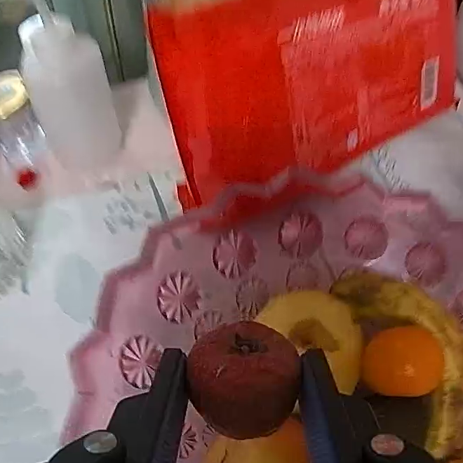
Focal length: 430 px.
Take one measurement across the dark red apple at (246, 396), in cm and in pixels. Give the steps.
Physical size ≈ 3.3 cm
Edges: (238, 321), (251, 439)
Size in the image = √((251 - 238)² + (439 - 321)²) = 119 px
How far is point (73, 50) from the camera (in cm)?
26.2
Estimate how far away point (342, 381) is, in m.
0.212
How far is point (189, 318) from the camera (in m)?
0.250
